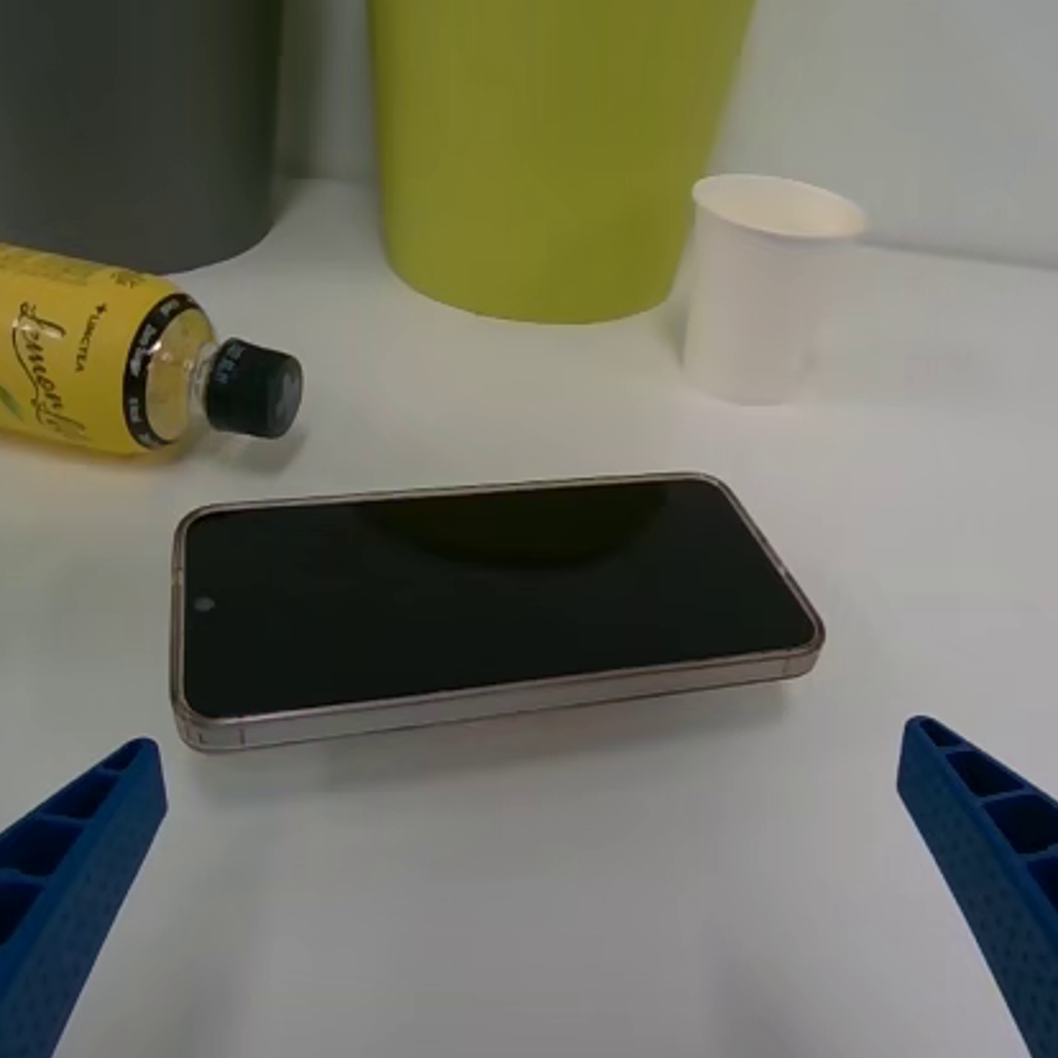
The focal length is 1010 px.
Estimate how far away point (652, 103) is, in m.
0.432
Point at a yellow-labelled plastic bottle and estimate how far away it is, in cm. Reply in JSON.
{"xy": [65, 346], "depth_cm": 32.0}
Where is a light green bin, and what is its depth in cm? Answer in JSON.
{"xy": [558, 21], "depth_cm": 40.0}
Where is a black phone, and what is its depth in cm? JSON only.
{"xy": [494, 599], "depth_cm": 25.8}
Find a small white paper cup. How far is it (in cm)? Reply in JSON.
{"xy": [770, 287], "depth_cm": 39.8}
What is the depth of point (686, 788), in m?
0.262
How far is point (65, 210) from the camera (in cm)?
44.9
